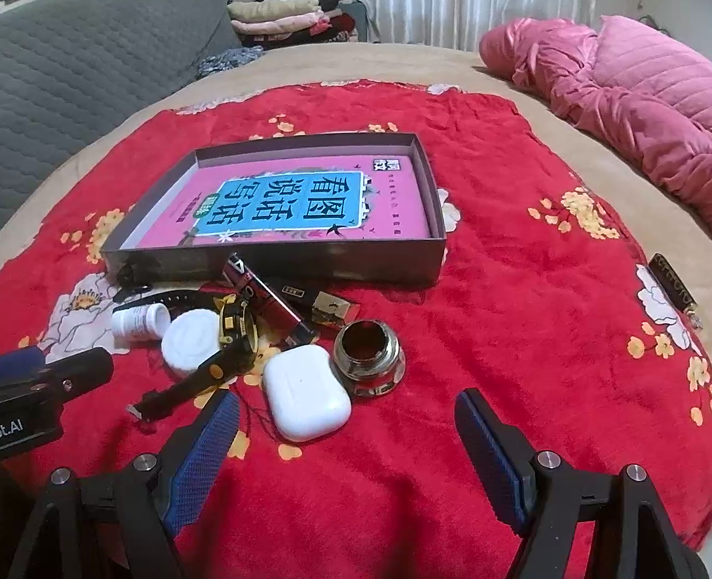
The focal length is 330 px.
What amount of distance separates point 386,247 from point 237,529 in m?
0.194

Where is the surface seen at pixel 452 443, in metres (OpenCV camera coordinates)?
(0.053, 0.083, 0.160)

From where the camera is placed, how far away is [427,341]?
207 mm

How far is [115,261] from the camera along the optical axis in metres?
0.244

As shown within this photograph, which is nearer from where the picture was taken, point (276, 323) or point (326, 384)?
point (326, 384)

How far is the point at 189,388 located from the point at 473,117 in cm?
57.1

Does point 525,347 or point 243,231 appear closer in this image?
point 525,347

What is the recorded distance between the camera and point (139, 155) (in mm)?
472

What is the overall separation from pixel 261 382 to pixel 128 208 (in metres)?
0.327

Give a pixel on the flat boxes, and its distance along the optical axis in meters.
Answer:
(347, 261), 0.233 meters

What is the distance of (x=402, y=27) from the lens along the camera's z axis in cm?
204.6

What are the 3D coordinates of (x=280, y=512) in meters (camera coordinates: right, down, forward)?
(-0.037, 0.111, 0.135)

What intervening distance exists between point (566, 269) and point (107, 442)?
1.261 feet

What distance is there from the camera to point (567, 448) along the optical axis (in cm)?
14.8

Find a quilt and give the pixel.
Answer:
(677, 135)

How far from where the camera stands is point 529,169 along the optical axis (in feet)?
1.253

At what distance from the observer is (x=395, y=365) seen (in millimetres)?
180

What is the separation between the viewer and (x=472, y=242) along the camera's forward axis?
27.5 centimetres

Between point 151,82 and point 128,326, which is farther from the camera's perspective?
point 151,82
